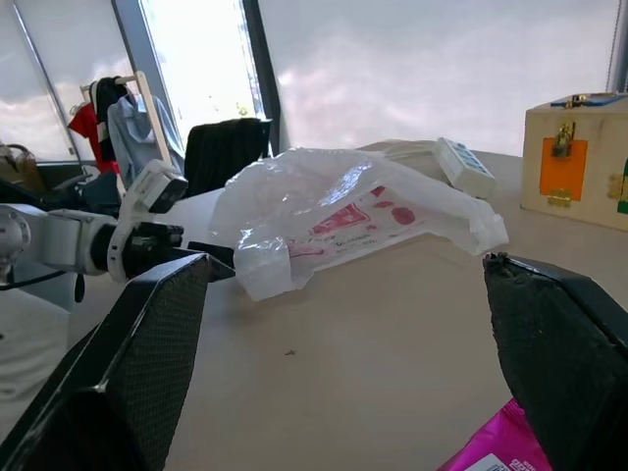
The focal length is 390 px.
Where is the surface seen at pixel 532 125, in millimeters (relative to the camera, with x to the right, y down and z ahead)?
(260, -128, 445)

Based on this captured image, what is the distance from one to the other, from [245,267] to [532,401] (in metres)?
0.316

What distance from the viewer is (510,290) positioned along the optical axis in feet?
0.281

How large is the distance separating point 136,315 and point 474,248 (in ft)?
1.298

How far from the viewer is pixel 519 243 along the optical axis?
40.5cm

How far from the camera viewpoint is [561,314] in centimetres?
6.8

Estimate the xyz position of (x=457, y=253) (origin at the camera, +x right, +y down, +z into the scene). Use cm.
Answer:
(15.7, 2.0, 40.7)

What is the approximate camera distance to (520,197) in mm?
518

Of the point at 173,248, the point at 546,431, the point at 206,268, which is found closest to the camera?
the point at 546,431

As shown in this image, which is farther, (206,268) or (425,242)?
(425,242)

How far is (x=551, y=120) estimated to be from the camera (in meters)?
0.428

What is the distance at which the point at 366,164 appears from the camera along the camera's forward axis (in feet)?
1.527

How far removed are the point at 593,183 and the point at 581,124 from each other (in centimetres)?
6.4

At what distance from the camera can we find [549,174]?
44.1 cm

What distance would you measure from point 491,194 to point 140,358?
1.773 ft

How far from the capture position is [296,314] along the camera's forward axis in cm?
35.8

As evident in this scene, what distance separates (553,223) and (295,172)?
0.322 m

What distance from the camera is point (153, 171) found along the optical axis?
35.8 cm

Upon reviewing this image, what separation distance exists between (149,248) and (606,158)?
18.41 inches

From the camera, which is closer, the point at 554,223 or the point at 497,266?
the point at 497,266

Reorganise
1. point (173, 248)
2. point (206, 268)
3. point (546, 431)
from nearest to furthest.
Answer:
1. point (546, 431)
2. point (206, 268)
3. point (173, 248)

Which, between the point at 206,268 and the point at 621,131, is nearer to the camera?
the point at 206,268

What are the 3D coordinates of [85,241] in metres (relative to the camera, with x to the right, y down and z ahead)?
(-0.214, 0.007, 0.369)
